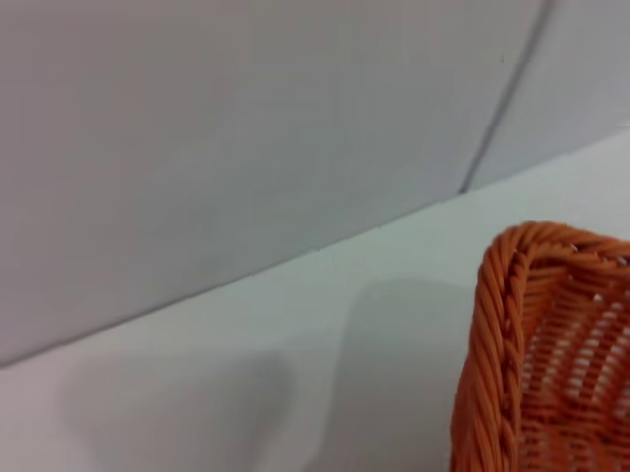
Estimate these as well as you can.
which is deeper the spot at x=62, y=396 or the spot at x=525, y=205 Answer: The spot at x=525, y=205.
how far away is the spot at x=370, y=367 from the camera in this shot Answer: About 0.330 m.
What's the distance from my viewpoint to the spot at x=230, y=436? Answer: About 0.298 m.
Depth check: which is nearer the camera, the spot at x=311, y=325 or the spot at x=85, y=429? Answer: The spot at x=85, y=429.
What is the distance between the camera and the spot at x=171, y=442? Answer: About 0.292 m.
